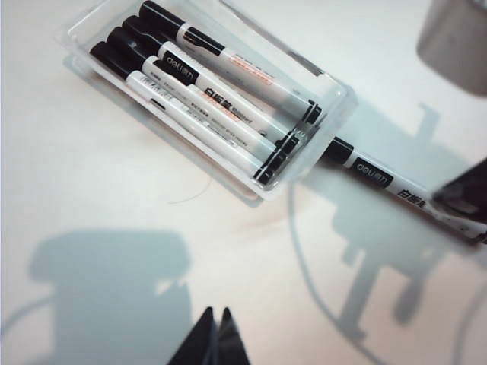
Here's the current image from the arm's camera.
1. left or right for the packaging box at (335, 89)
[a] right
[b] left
[a]
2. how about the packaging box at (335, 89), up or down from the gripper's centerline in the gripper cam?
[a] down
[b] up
[b]
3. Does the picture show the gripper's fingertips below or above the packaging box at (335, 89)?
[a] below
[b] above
[a]
